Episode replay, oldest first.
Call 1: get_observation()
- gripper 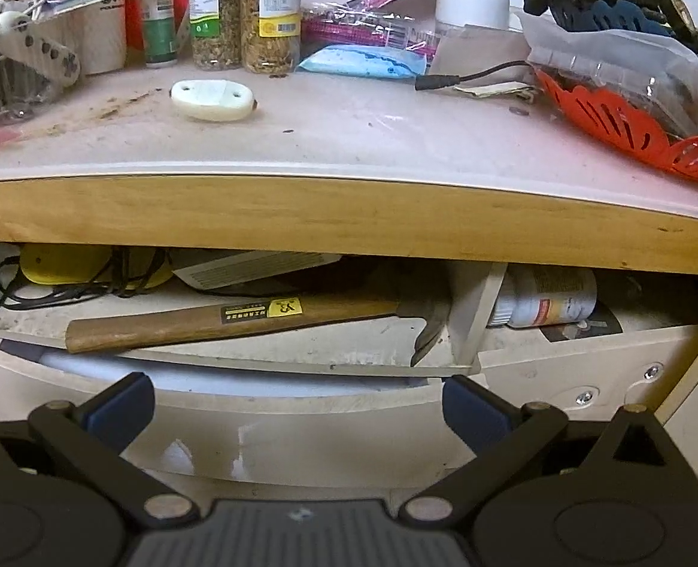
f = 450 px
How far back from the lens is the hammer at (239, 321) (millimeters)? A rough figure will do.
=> 345 mm
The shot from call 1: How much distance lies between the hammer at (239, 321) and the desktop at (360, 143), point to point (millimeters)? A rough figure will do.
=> 173 mm
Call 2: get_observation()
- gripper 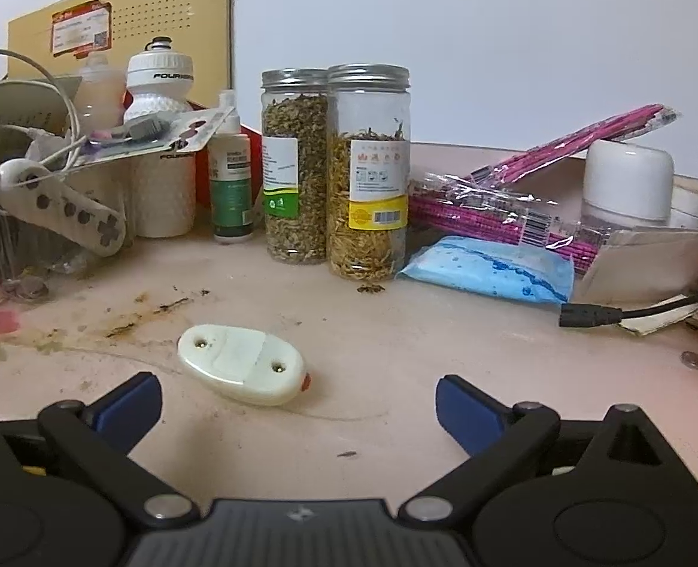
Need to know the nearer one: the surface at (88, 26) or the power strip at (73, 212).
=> the power strip at (73, 212)
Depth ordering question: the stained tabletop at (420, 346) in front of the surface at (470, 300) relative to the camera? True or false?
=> true
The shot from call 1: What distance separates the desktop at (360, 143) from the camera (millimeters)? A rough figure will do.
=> 254 mm
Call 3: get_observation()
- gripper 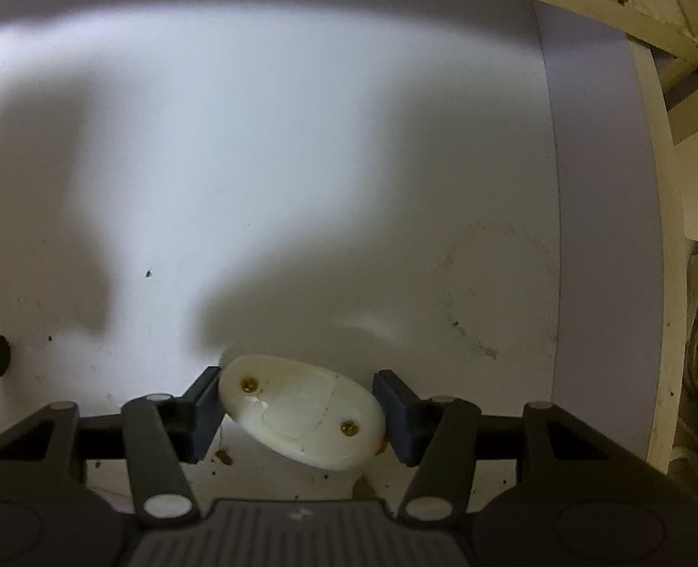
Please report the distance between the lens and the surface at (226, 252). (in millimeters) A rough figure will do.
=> 169 mm
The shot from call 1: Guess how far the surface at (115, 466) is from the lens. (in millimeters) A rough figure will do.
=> 62 mm
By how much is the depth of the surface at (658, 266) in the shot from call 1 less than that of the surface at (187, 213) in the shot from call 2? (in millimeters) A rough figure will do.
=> 138 mm
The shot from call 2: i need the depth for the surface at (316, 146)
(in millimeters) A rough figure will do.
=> 316 mm
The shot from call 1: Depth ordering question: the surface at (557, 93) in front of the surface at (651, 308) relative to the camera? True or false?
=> true
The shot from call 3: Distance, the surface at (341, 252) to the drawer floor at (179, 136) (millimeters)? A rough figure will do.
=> 85 mm
